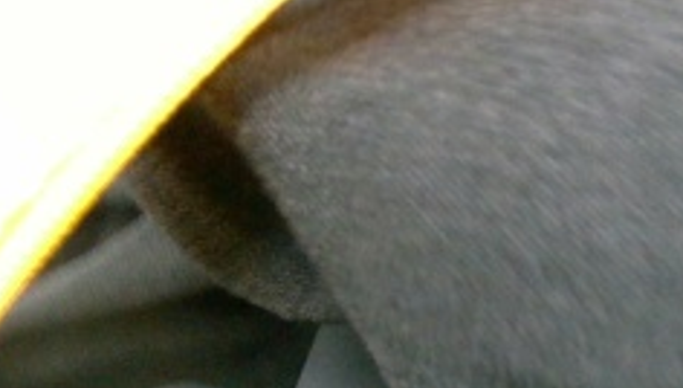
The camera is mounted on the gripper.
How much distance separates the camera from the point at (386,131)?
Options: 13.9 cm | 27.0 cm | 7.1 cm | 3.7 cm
7.1 cm
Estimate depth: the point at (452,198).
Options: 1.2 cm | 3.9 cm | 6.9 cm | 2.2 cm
6.9 cm
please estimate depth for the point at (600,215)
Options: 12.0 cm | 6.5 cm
6.5 cm
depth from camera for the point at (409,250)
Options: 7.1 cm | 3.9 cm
7.1 cm
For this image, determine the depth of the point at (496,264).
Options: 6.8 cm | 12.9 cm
6.8 cm
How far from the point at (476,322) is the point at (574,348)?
1.1 cm
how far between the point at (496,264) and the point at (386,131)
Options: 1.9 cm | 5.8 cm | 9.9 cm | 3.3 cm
1.9 cm
